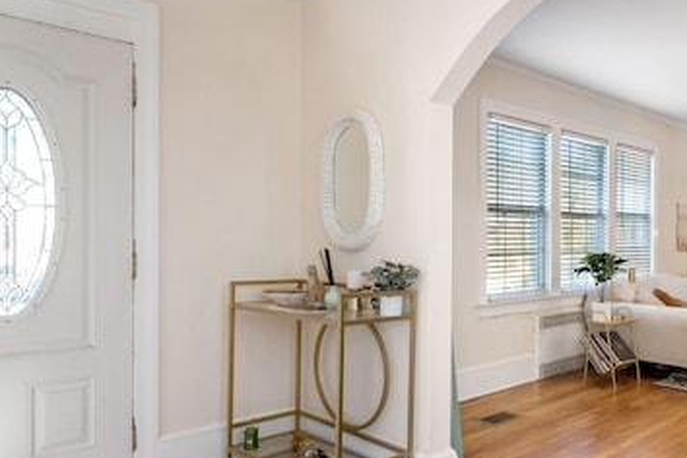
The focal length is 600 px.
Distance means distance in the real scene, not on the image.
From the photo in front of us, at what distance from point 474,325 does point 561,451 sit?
1469 mm

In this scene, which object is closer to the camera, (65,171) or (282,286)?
(65,171)

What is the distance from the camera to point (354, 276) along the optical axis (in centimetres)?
285

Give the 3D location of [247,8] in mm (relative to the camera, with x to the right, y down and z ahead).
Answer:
(-502, -1217, 3526)

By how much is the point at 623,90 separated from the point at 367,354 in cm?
407

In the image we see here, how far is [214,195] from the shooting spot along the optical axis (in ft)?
11.2

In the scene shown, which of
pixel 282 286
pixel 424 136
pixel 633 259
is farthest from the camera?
pixel 633 259

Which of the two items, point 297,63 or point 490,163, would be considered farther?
point 490,163

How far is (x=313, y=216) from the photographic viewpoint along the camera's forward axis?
3582 mm

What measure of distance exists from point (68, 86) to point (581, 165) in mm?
4458

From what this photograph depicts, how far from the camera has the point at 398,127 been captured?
9.73ft

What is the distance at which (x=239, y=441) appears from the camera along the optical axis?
343 centimetres

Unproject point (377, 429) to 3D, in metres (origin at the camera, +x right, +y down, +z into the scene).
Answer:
(0.19, 1.03, 3.06)

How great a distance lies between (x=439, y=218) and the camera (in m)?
2.81

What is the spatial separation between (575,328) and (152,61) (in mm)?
4207

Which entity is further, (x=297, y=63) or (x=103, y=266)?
(x=297, y=63)

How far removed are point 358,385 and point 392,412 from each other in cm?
31

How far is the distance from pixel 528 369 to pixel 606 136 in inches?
103

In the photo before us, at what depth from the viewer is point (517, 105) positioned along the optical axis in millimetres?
5024

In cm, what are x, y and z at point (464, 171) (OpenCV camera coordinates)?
(98, -45, 469)

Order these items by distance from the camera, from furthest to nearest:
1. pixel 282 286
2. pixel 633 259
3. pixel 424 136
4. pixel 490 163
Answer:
pixel 633 259, pixel 490 163, pixel 282 286, pixel 424 136

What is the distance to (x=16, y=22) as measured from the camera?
116 inches

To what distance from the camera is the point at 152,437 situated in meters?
3.19
